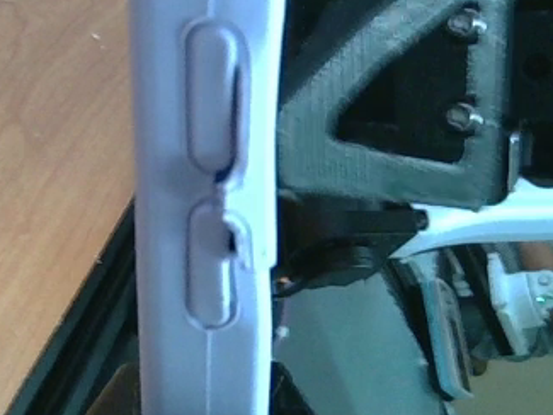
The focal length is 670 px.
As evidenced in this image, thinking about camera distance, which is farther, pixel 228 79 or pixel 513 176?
pixel 513 176

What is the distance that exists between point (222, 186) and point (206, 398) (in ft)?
0.072

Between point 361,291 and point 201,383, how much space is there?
728mm

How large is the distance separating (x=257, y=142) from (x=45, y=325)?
1.004 feet

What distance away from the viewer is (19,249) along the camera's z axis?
0.330m

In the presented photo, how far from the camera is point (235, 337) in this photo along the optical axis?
0.063m

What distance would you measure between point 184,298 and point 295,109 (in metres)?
0.059

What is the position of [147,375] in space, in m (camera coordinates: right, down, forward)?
(-0.013, 0.016, 0.065)

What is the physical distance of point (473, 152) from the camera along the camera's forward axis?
0.159 m

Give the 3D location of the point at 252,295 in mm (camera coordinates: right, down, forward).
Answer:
(-2, 8, 61)

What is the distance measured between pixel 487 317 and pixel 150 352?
145.3cm

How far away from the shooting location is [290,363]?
1.864 feet

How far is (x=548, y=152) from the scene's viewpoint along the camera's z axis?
17.6cm

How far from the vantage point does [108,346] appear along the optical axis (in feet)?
1.213

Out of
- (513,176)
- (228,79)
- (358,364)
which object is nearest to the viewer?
(228,79)

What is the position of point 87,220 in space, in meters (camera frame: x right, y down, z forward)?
(-0.111, 0.008, 0.384)

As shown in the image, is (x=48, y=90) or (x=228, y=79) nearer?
(x=228, y=79)

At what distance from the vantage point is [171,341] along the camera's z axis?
63mm

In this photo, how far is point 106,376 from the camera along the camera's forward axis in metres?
0.361

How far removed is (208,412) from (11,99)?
327 mm

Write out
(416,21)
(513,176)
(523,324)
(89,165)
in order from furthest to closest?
(523,324) > (89,165) > (513,176) > (416,21)

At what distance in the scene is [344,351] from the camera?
0.682 meters

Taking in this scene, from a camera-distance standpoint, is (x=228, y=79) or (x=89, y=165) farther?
(x=89, y=165)
